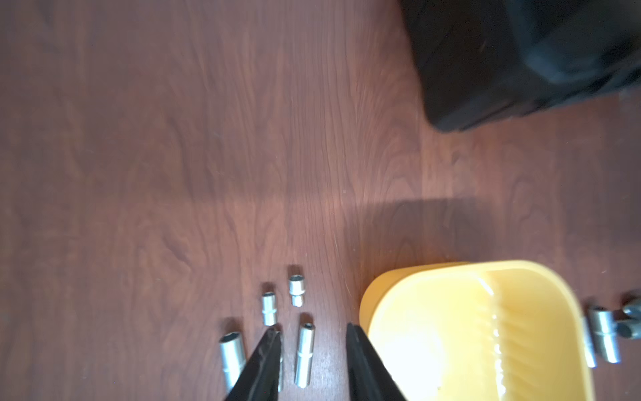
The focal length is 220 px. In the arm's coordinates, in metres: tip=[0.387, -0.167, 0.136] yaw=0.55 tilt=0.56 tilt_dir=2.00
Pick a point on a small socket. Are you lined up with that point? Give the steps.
Small socket: pixel (297, 280)
Spot straight below the gripper: (307, 268)
Error right in the image: about -0.010 m
Error up in the image: about -0.008 m
Image right, in the arm's axes = (cos(yaw), sin(yaw)) = (cos(0.55), sin(0.55)) = (0.853, 0.523)
Image up, in the arm's axes = (-sin(yaw), cos(yaw)) = (-0.523, 0.853)
Move = error right * image right + error up * image up = -0.010 * (0.853, 0.523) + (-0.008) * (-0.523, 0.853) = (-0.004, -0.012) m
Target = tip + move = (0.387, -0.167) + (-0.004, -0.012) = (0.383, -0.179) m
Length of the move = sqrt((-0.004)^2 + (-0.012)^2) = 0.013 m
Lined up (within 0.02 m)? 0.013 < 0.02, so yes
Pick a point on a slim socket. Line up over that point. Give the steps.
Slim socket: pixel (308, 330)
Spot straight below the gripper: (307, 268)
Error right in the image: about 0.001 m
Error up in the image: about -0.051 m
Image right, in the arm's axes = (cos(yaw), sin(yaw)) = (cos(0.55), sin(0.55)) = (0.853, 0.523)
Image up, in the arm's axes = (-sin(yaw), cos(yaw)) = (-0.523, 0.853)
Move = error right * image right + error up * image up = 0.001 * (0.853, 0.523) + (-0.051) * (-0.523, 0.853) = (0.028, -0.043) m
Target = tip + move = (0.387, -0.167) + (0.028, -0.043) = (0.415, -0.210) m
Length of the move = sqrt(0.028^2 + (-0.043)^2) = 0.051 m
Lined up already (within 0.02 m)? 0.051 >= 0.02, so no
